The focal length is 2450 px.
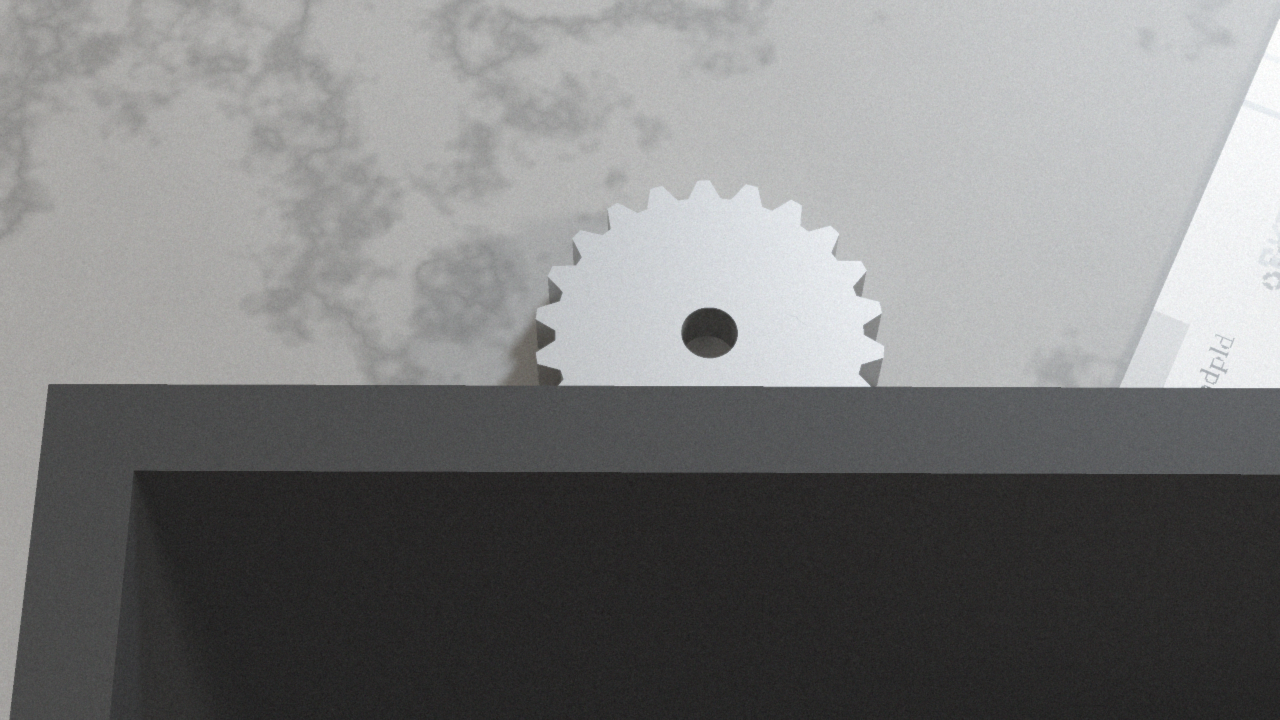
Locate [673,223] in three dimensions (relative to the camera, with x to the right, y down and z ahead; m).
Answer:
(0.005, -0.021, 0.369)

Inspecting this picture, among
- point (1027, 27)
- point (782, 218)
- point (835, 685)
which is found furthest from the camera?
point (1027, 27)

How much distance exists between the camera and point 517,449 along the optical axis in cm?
23.3

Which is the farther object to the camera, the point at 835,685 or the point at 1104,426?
the point at 835,685

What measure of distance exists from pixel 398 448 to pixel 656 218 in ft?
0.466

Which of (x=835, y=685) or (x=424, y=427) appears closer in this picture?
(x=424, y=427)

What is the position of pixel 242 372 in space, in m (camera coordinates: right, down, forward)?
(-0.060, 0.002, 0.369)

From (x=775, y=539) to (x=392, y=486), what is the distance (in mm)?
40

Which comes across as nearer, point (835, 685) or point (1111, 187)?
point (835, 685)

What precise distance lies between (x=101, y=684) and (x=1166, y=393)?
0.342 ft

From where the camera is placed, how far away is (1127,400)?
0.236 m

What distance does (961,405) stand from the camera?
23.5 cm

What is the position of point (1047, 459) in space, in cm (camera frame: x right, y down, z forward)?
(3.9, 0.9, 23.3)

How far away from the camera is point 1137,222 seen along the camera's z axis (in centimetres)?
38.1

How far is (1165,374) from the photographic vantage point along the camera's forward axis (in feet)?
1.209

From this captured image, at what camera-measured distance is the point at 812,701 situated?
29.6 centimetres

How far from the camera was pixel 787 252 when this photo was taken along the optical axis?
36.7cm

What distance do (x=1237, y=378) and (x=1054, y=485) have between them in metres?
0.143

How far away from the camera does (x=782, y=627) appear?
0.272 m

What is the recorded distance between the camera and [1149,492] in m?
0.236

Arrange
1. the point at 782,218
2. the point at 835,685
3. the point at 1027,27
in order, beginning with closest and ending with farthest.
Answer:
the point at 835,685 → the point at 782,218 → the point at 1027,27

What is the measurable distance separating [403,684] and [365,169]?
0.117 meters

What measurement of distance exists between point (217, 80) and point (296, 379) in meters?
0.055
